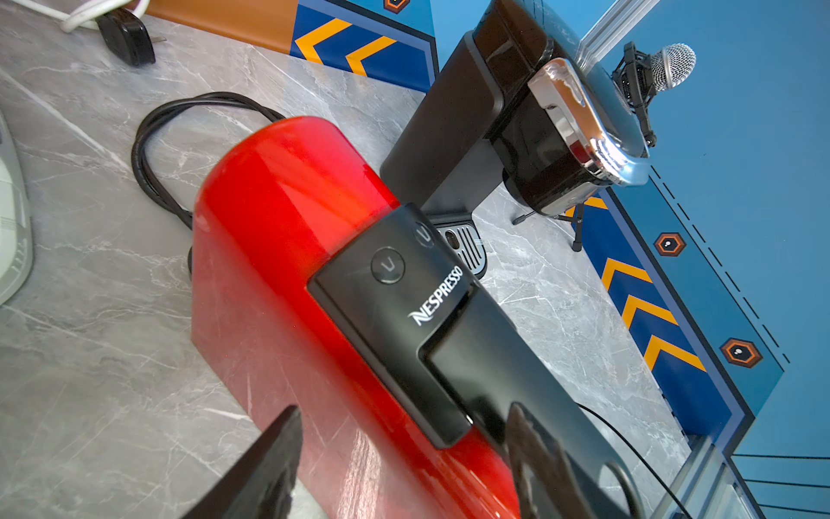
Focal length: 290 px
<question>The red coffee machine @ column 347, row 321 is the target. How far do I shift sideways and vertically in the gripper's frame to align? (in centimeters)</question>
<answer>Left 2.0 centimeters, then up 2.5 centimeters.</answer>
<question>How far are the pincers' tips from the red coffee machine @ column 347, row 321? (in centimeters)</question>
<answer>Roughly 3.6 centimeters.</answer>
